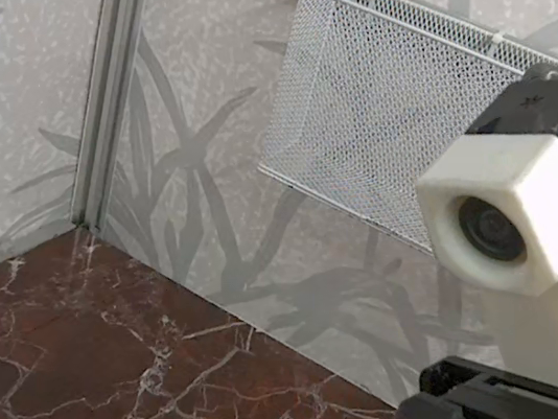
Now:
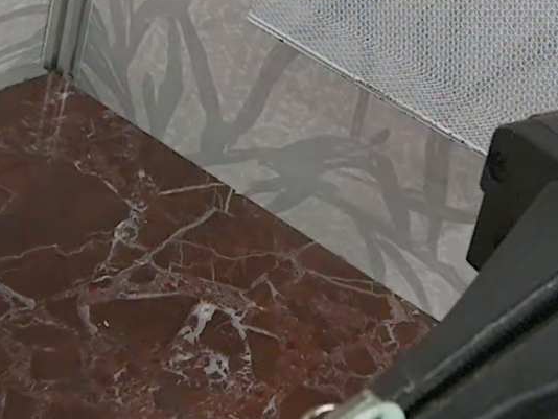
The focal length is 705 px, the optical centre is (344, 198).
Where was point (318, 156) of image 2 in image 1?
[334, 288]
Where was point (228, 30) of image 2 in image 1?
[242, 176]
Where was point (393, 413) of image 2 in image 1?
moved
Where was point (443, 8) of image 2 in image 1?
[441, 144]
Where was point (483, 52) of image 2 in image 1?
hidden
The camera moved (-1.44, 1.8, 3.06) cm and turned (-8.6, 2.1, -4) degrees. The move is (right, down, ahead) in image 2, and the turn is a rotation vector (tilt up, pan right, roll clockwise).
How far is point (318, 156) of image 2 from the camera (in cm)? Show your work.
Match in image 1: (334, 288)
Lens distortion: small, but non-square pixels can throw off triangulation
Depth by eye ~ 80.7 cm
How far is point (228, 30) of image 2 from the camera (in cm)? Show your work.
Match in image 1: (242, 176)
Lens distortion: small, but non-square pixels can throw off triangulation
Depth by eye ~ 79.4 cm
